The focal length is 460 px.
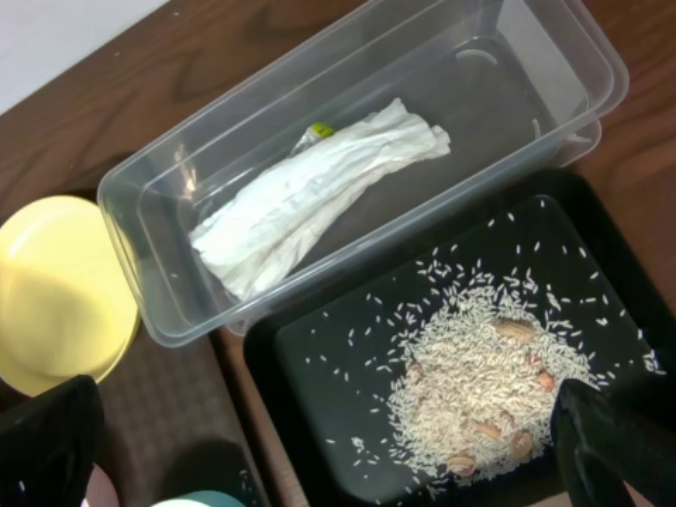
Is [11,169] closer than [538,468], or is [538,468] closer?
[538,468]

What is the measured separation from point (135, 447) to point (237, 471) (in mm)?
98

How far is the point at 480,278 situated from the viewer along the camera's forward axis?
0.347 meters

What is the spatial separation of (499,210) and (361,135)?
118mm

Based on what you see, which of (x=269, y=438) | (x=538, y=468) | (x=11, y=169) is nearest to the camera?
(x=538, y=468)

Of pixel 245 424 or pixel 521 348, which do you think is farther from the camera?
pixel 245 424

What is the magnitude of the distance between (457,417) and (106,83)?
442 millimetres

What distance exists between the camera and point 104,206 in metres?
0.306

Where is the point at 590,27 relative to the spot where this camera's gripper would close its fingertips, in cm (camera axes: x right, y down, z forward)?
(14.2, -15.8, 15.8)

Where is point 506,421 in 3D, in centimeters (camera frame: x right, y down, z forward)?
(12.1, 12.2, 33.4)

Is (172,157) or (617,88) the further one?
(172,157)

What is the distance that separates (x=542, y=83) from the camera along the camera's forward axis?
1.069 ft

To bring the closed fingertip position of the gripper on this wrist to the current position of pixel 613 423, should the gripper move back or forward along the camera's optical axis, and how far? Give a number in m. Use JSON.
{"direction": "back", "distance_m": 0.017}

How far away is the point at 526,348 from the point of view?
335 millimetres

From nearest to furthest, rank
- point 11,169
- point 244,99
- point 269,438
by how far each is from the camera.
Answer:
point 244,99 < point 269,438 < point 11,169

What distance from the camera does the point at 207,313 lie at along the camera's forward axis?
1.140ft

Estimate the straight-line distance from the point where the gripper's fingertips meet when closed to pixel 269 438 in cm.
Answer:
30.7

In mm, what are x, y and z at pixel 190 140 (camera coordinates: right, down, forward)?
(-103, -79, 315)

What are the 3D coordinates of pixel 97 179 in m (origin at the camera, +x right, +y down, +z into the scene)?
(-0.233, -0.072, 0.433)

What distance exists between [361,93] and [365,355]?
0.694ft

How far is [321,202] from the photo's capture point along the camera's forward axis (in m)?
0.342

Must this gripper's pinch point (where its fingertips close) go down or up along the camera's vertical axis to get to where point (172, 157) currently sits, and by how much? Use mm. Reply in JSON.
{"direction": "up", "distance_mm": 103}

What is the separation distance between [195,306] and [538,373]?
10.01 inches

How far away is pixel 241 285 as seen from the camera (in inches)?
14.06

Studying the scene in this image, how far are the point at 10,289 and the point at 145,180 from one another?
23.4cm

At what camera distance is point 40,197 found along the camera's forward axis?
447 millimetres

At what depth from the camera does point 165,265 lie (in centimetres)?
33.2
